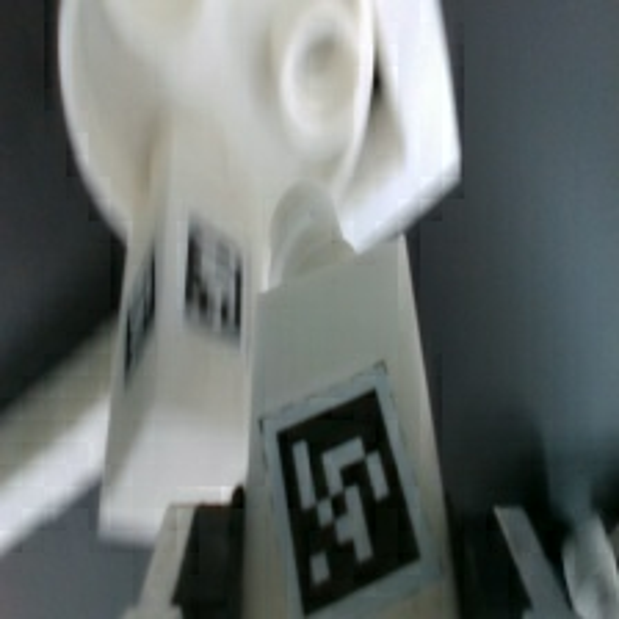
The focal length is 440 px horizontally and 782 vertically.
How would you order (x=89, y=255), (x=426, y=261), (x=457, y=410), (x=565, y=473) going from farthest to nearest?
(x=565, y=473) > (x=457, y=410) > (x=426, y=261) > (x=89, y=255)

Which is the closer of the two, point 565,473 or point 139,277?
point 139,277

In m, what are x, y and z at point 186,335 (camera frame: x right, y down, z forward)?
(-0.039, 0.005, 0.134)

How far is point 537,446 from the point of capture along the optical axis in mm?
406

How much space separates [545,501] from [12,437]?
0.479 meters

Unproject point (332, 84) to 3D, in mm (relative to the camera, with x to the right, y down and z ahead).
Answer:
(8, -49, 172)

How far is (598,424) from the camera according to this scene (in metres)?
0.419

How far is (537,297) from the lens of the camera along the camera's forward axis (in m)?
0.302

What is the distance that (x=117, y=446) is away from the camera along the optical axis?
0.444ft

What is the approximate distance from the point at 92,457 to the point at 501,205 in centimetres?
23.3

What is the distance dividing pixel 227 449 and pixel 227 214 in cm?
5.0

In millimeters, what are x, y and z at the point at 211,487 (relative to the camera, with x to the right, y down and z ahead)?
(-33, 33, 142)

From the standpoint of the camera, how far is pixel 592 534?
411 millimetres

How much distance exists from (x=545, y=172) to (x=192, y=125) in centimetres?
19.8

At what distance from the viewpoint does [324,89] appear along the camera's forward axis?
0.172 metres

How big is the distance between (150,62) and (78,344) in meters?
0.103

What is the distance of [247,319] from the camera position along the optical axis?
151 millimetres

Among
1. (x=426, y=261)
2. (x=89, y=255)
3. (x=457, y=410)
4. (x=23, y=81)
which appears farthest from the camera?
(x=457, y=410)

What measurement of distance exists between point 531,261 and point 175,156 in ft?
0.756

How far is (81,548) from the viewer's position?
293 millimetres

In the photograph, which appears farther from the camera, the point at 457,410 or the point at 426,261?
the point at 457,410

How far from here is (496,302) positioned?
0.962ft

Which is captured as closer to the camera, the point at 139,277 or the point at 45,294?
the point at 139,277
